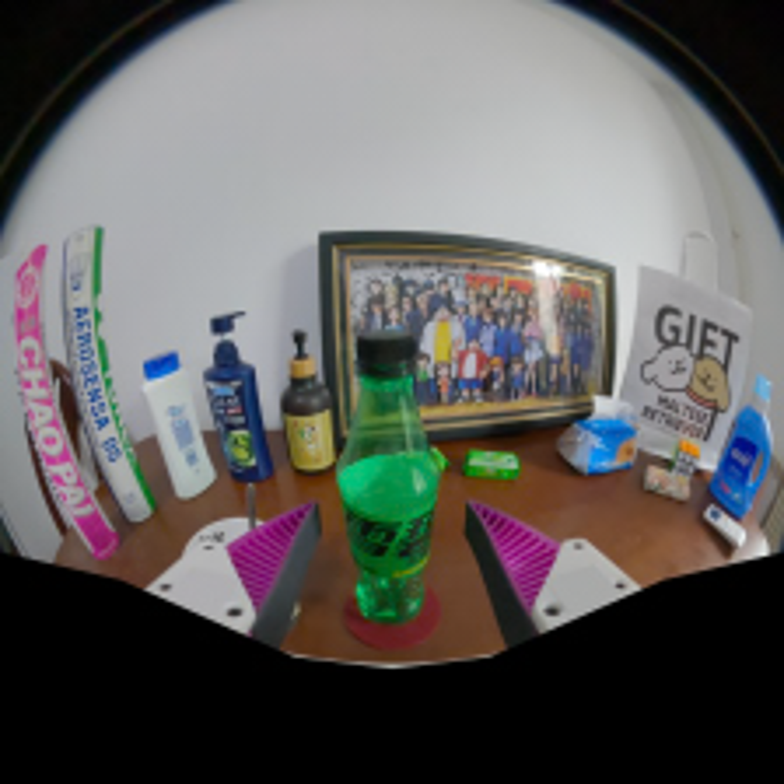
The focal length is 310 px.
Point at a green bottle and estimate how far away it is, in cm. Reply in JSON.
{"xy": [386, 470], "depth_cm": 14.8}
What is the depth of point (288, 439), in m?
0.42
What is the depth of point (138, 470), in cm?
29.8
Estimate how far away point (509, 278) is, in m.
0.50
